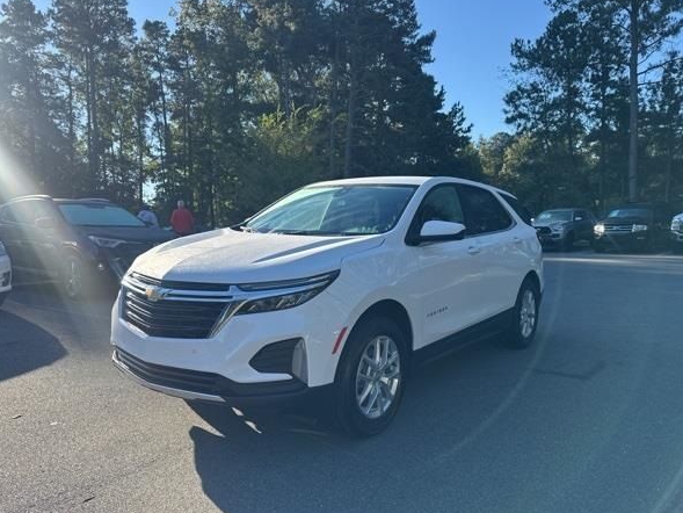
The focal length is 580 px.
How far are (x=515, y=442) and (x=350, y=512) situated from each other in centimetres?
143

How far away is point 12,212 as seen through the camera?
35.1ft

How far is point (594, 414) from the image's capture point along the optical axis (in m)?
4.47

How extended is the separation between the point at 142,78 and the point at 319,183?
45.3m

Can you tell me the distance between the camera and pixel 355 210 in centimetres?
487

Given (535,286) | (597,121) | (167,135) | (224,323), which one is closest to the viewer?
(224,323)

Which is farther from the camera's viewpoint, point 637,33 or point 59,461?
point 637,33

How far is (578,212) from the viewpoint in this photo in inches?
927

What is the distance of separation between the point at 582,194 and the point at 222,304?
1620 inches

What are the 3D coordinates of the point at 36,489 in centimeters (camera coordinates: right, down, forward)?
(-176, 134, 333)

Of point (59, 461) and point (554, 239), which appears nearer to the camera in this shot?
point (59, 461)

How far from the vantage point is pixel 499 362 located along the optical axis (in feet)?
19.3

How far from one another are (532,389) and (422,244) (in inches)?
68.1

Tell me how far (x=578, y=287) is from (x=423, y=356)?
24.1ft

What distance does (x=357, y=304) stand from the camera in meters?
3.75

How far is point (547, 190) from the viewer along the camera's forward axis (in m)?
43.2

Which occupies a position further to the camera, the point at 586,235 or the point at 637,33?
the point at 637,33

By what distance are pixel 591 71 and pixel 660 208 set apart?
63.3 ft

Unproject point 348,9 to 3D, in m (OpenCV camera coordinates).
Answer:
(0.41, -14.60, 34.22)

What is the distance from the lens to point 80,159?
46.6m

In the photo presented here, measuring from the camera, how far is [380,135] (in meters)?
37.2

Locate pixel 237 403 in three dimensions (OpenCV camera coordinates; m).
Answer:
(-0.62, 0.87, 3.45)

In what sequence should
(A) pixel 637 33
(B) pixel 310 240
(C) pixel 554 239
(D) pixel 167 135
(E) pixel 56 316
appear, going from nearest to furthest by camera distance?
(B) pixel 310 240
(E) pixel 56 316
(C) pixel 554 239
(A) pixel 637 33
(D) pixel 167 135
